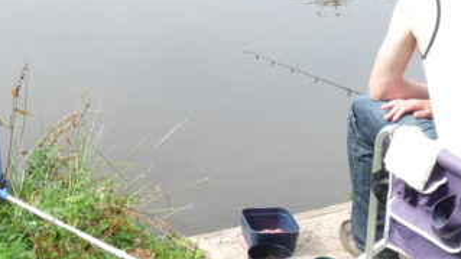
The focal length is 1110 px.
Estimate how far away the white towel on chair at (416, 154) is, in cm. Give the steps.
Edge pixels: (421, 129), (405, 183)
Real size ≈ 14.2 cm
Apparent size = √((421 − 405)² + (183 − 129)²) = 56 px
Distance = focal length × real size ÷ apparent size = 1110 × 14.2 ÷ 56 = 281.5 cm
